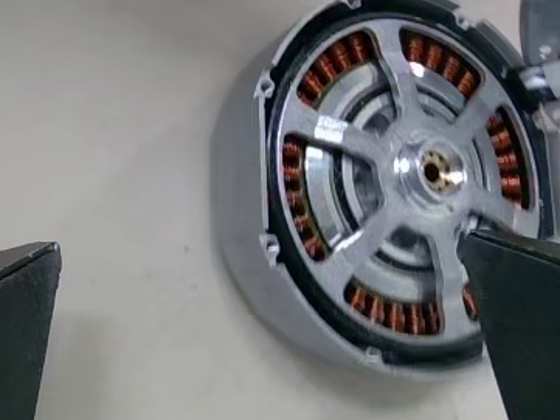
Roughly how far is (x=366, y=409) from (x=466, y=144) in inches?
3.01

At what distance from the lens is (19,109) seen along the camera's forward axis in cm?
14.0

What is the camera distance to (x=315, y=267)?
0.475ft

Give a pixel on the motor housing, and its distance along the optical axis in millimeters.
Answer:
(242,239), 150 millimeters

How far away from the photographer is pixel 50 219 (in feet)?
0.46

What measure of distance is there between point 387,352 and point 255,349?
0.03 meters

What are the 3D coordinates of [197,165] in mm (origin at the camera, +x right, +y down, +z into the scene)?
(-22, -12, 161)

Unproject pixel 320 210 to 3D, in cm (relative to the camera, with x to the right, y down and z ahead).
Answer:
(0.9, 0.0, 15.0)

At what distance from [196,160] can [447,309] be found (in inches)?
2.89

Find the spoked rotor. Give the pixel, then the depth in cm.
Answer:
(422,169), 16.2 cm

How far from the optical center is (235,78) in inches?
6.73

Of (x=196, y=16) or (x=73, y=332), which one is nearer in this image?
(x=73, y=332)

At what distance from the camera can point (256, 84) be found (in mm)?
148

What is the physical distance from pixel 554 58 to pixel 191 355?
0.12 m

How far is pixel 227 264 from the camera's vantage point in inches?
6.31

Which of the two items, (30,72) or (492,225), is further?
(492,225)

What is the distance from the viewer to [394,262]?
0.520 feet

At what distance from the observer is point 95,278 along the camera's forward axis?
0.14m
